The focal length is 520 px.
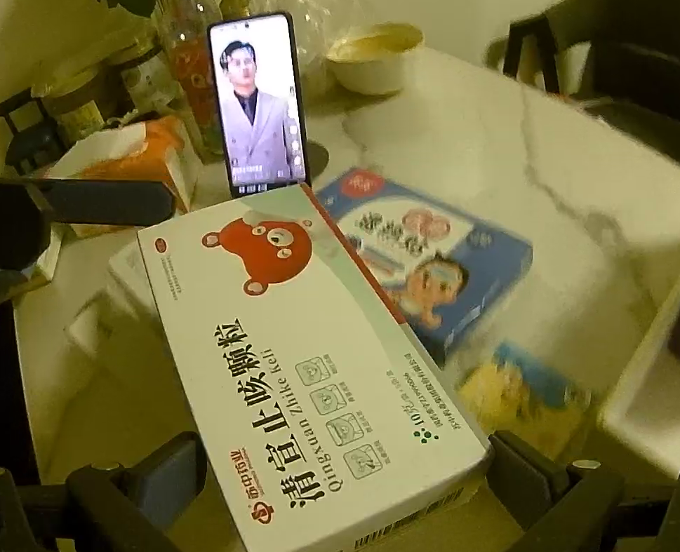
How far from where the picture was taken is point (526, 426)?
0.262 m

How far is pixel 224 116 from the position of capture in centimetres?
44.3

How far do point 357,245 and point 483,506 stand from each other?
20.3cm

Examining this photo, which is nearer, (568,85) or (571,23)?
(571,23)

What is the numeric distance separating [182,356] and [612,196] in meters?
0.397

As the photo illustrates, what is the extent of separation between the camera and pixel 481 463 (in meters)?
0.111

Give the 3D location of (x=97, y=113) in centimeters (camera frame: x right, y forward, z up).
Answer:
(-31.4, 60.8, 21.5)

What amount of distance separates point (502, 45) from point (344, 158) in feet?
2.255

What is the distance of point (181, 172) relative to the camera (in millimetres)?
483

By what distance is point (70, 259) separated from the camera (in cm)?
48.7

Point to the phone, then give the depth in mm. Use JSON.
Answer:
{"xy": [262, 102], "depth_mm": 437}

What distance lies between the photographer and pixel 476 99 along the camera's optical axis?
54.3 cm

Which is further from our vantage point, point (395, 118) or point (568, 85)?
point (568, 85)

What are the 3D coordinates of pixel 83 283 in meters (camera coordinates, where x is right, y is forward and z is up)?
(-0.244, 0.457, -0.004)

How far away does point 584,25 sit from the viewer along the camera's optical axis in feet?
3.155

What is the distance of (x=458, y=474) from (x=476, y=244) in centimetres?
26.9

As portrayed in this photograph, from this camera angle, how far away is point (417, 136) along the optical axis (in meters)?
0.510

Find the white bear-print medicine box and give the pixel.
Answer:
[303, 347]
